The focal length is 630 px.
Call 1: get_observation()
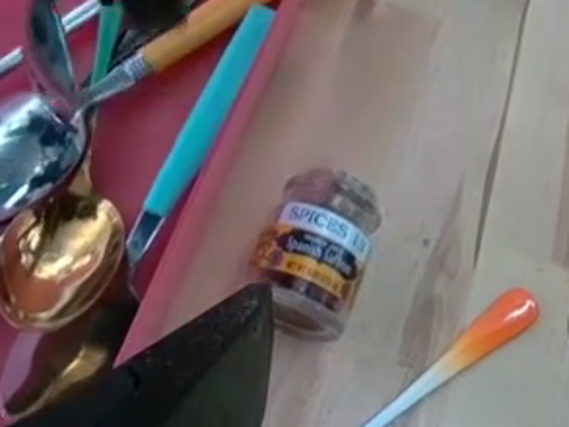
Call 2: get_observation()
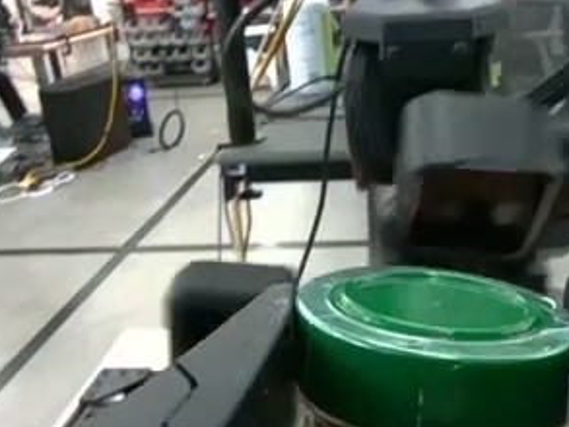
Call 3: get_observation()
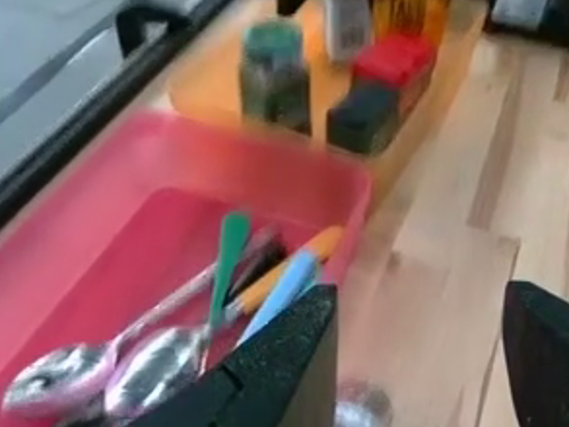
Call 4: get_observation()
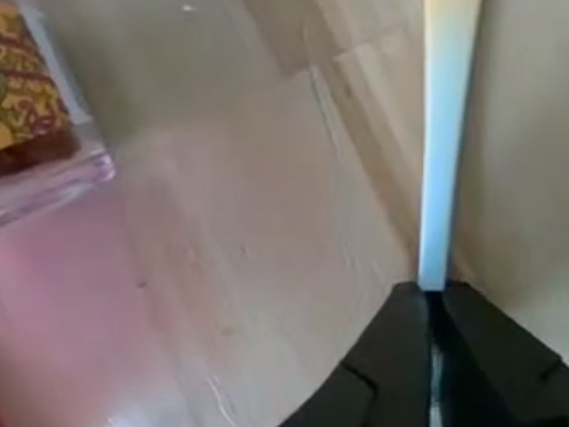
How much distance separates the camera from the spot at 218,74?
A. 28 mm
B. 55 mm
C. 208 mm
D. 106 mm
D
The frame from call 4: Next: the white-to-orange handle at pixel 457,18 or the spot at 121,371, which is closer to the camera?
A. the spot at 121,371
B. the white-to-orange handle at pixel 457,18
B
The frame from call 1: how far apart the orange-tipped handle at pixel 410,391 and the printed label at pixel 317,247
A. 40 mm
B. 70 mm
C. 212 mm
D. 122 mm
B
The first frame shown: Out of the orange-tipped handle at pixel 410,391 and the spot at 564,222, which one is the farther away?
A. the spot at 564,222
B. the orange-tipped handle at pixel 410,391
A
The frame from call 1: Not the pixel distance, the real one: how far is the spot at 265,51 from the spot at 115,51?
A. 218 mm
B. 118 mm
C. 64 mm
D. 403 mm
C
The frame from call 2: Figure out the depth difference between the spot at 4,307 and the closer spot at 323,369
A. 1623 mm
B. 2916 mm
B
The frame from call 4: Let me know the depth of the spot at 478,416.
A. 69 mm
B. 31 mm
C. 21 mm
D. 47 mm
A
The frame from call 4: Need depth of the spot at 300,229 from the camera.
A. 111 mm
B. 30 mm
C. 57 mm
A
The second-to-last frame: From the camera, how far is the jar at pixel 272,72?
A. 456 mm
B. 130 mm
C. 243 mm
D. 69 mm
A
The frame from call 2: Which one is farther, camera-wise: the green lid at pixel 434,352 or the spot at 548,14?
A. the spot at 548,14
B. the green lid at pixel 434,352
A
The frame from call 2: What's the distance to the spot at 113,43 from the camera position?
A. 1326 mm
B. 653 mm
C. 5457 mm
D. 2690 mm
C
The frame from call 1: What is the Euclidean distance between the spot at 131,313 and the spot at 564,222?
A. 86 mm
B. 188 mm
B
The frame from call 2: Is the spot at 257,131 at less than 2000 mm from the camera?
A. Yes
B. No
A
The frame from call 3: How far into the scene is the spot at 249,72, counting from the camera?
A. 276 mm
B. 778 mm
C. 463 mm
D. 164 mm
C
